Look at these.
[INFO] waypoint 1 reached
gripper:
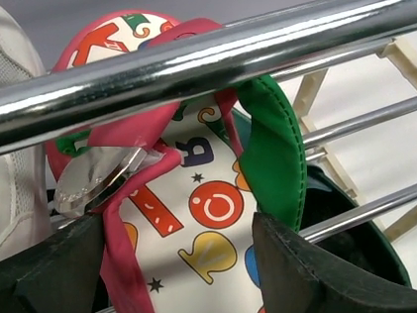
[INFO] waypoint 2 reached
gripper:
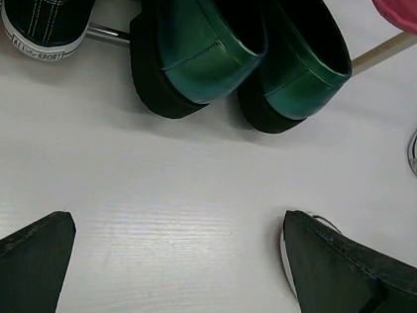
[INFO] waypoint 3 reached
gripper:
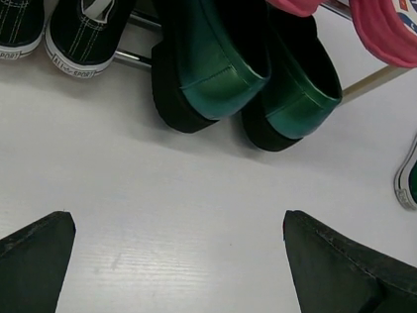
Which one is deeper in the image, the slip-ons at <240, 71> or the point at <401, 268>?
slip-ons at <240, 71>
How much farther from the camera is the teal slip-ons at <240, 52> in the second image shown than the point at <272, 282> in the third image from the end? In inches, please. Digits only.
6.6
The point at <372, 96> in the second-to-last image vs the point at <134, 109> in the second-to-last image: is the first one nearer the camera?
No
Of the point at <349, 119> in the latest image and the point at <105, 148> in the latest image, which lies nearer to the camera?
point at <105, 148> in the latest image
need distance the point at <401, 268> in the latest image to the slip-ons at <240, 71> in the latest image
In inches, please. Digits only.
10.5
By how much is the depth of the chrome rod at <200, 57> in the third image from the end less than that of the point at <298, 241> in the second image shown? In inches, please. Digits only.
1.4
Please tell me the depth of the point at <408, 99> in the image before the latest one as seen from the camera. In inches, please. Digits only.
24.8
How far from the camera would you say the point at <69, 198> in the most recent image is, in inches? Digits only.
14.0
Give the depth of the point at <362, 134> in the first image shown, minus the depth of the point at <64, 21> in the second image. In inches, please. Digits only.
8.4
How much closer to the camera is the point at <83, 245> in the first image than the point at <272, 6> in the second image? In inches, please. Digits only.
9.0
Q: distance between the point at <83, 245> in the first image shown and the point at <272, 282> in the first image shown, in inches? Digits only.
2.4
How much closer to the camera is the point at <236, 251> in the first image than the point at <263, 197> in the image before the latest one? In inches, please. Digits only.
10.4
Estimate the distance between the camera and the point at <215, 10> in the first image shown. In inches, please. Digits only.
18.2
